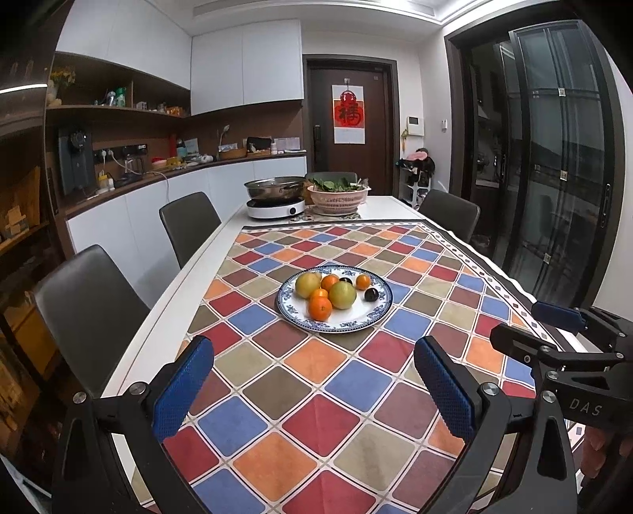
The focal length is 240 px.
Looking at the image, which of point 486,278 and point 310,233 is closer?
point 486,278

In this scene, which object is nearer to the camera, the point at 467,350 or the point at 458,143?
the point at 467,350

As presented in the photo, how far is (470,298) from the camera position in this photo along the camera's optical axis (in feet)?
1.429

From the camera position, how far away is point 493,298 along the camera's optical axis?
1.401 feet

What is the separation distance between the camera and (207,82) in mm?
1507

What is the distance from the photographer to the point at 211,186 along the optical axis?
1.961 m

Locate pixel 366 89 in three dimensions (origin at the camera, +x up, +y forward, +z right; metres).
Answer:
(1.902, 2.025, 0.559)

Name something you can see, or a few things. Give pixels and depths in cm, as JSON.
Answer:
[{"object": "blue-rimmed plate", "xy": [357, 321], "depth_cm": 39.0}, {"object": "pan", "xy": [276, 198], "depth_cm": 92.4}]

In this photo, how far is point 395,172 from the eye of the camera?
230.5 centimetres

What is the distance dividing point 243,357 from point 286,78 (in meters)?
2.124

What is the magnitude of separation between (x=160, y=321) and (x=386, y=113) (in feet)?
8.875

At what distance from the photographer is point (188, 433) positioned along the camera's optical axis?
0.715ft

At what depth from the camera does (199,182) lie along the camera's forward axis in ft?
5.654

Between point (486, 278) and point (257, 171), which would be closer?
point (486, 278)

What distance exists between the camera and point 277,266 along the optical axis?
0.601m

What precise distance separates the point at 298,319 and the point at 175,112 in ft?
7.317

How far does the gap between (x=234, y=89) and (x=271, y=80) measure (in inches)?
12.98

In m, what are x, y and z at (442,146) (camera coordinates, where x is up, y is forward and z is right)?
(1.130, 1.808, 1.180)
